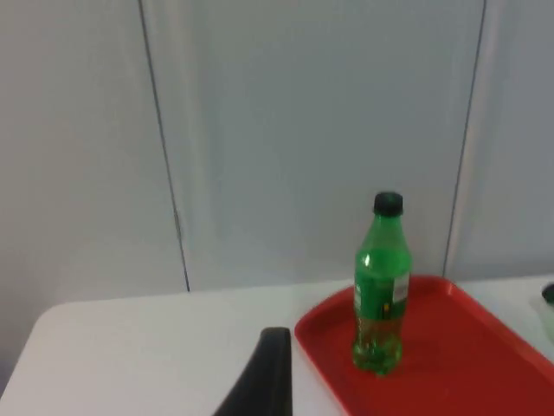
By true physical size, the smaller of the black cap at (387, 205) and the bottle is the black cap.
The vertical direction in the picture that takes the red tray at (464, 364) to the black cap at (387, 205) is up.
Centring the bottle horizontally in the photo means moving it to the left.
